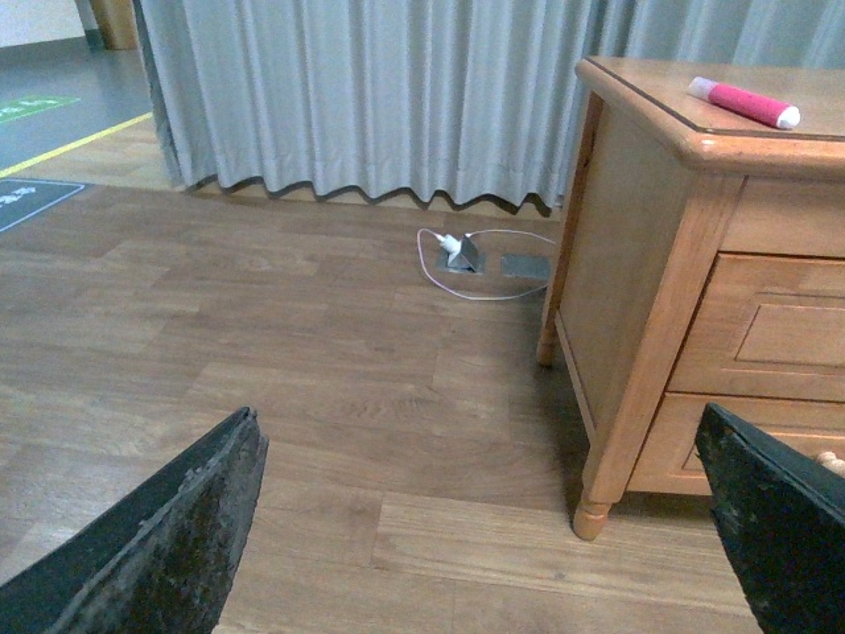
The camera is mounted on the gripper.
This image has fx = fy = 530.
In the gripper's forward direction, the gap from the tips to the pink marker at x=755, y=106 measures 35.1 cm.
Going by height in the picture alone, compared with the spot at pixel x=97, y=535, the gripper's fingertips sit higher.
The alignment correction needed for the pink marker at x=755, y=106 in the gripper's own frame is 24.8 cm right and 1.4 cm up.
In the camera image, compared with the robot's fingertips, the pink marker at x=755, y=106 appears higher.
